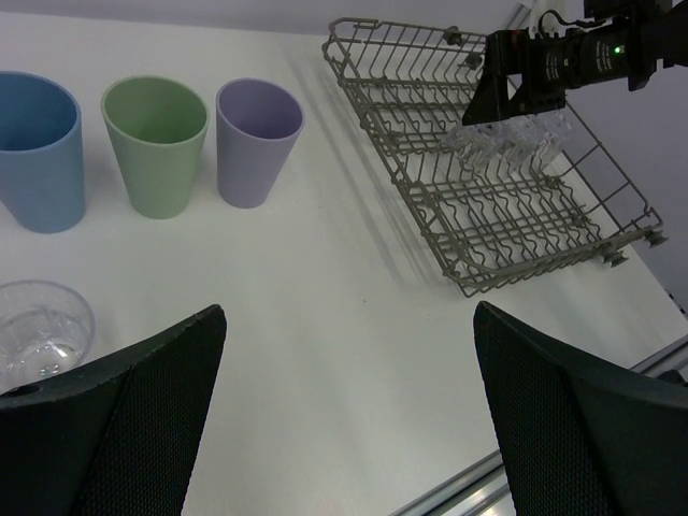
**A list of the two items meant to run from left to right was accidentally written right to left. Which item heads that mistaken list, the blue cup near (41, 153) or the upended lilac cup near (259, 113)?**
The upended lilac cup

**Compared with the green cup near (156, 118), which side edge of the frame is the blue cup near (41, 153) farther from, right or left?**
Right

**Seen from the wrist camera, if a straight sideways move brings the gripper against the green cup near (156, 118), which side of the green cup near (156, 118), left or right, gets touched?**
Right

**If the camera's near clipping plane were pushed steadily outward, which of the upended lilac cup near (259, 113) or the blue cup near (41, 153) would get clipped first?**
The blue cup

